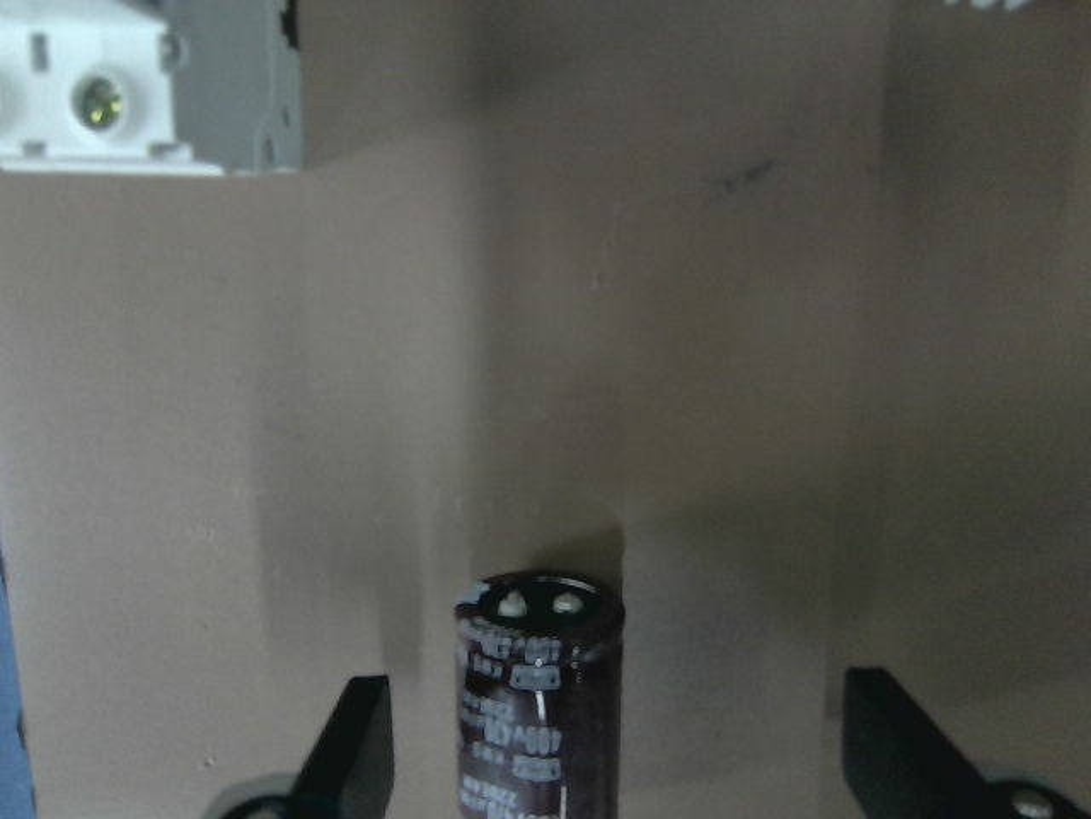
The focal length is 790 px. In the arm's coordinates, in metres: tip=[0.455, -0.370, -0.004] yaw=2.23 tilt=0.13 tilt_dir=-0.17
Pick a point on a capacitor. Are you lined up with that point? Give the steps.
Capacitor: pixel (537, 700)
Going straight down, the gripper lands at: (611, 695)
Offset right in the picture ≈ -0.011 m
Offset up in the picture ≈ 0.016 m
Picture right, in the arm's axes = (cos(yaw), sin(yaw)) = (cos(2.23), sin(2.23)) = (-0.612, 0.790)
Picture up, in the arm's axes = (-sin(yaw), cos(yaw)) = (-0.790, -0.612)
Move = offset right × picture right + offset up × picture up = -0.011 × (-0.612, 0.790) + 0.016 × (-0.790, -0.612) = (-0.006, -0.018) m
New position = tip + move = (0.455, -0.370) + (-0.006, -0.018) = (0.449, -0.388) m
Distance to move = √((-0.006)² + (-0.018)²) = 0.019 m
Lined up (within 0.02 m)? 0.019 < 0.02, so yes
